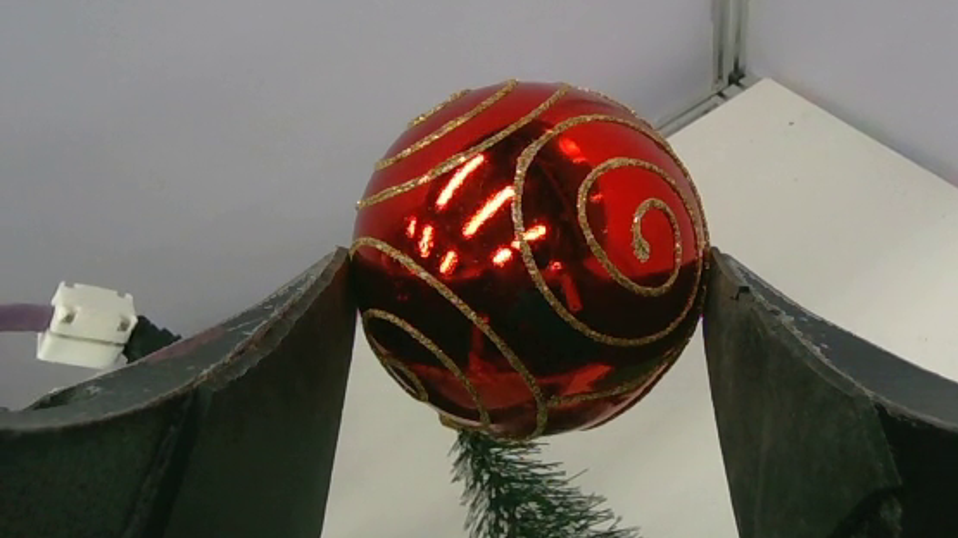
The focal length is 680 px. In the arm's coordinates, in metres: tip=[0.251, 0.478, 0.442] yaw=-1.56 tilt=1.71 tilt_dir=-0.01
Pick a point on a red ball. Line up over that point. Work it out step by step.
Red ball: at (530, 242)
Going straight down, the gripper lands at: (535, 269)
Offset right in the picture ≈ 0.004 m
Offset up in the picture ≈ -0.018 m, after correcting for the viewing angle (in raw pixels, the point is above the landing spot)
Picture right, in the arm's axes = (cos(yaw), sin(yaw)) = (cos(-1.56), sin(-1.56)) = (0.011, -1.000)
Picture up, in the arm's axes = (-sin(yaw), cos(yaw)) = (1.000, 0.011)
Move = offset right × picture right + offset up × picture up = 0.004 × (0.011, -1.000) + (-0.018) × (1.000, 0.011) = (-0.018, -0.004) m
New position = tip + move = (0.251, 0.478) + (-0.018, -0.004) = (0.233, 0.474) m
Length of the move = √((-0.018)² + (-0.004)²) = 0.018 m
Lined up before the move (within 0.02 m)? 0.018 < 0.02, so yes
